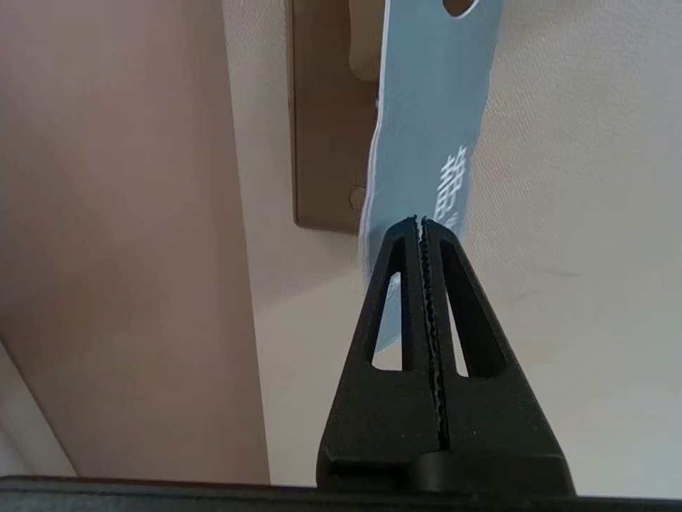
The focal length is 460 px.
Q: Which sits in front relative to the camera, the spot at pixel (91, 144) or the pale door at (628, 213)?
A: pale door at (628, 213)
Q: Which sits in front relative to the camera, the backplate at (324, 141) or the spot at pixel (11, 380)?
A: backplate at (324, 141)
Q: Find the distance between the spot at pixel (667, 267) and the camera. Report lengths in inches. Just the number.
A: 7.7
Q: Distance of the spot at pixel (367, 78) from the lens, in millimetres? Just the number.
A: 160
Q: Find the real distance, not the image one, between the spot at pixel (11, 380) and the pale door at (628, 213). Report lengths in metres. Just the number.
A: 0.601
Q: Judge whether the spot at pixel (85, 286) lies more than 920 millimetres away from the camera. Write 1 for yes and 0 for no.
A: 0
